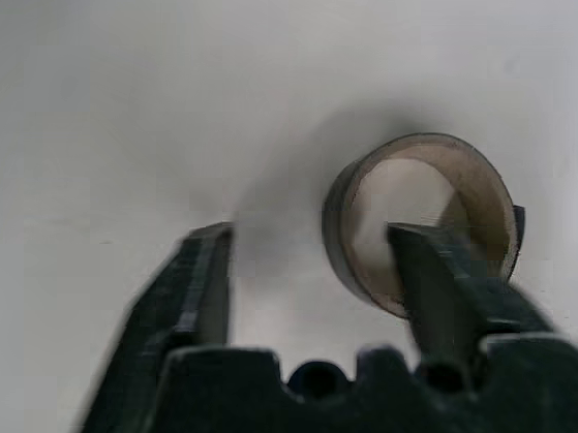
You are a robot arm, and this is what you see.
The depth of the surface at (560, 310) minus the depth of the surface at (505, 316) comes out to 2.5 inches.
The image puts the surface at (117, 211) at a depth of 4.3 inches.
A string stretched from the surface at (500, 62) to the surface at (368, 290) would measure 3.4 inches.
distance from the surface at (182, 219) to the surface at (505, 316) is roughly 3.2 inches
The range from the camera to the surface at (182, 219) is 4.4 inches.
